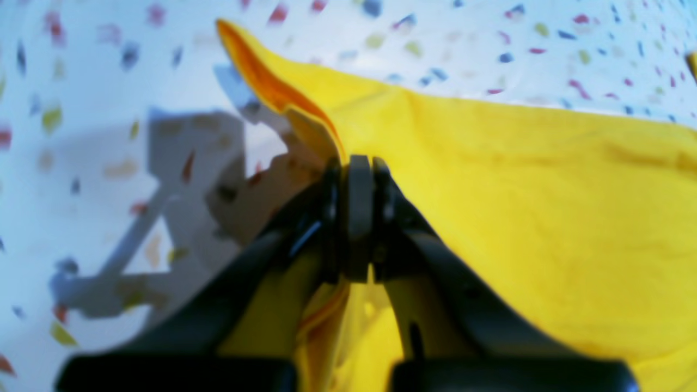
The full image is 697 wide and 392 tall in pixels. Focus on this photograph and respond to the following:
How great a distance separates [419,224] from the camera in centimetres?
8.6

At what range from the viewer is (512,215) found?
0.170 metres

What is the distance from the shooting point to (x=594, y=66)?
217 mm

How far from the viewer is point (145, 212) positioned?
136 mm

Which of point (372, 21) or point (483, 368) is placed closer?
point (483, 368)

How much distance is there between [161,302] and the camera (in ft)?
0.432

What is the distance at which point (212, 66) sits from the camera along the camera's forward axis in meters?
0.154

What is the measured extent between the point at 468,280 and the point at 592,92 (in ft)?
0.740

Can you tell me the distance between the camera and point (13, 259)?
122mm

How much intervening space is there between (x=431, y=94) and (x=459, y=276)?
0.139 metres

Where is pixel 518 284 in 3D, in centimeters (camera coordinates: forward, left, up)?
(16.5, -9.3, -4.8)

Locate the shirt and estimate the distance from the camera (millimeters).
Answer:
[544, 206], 176 millimeters

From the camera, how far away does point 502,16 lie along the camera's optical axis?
20.5 cm

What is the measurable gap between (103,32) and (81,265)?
4.45 inches

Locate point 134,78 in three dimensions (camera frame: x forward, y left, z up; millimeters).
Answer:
(144, 108, 60)

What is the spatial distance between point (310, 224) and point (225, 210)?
0.246 ft

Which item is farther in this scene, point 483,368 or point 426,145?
point 426,145

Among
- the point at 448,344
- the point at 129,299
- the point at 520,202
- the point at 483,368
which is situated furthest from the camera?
the point at 520,202
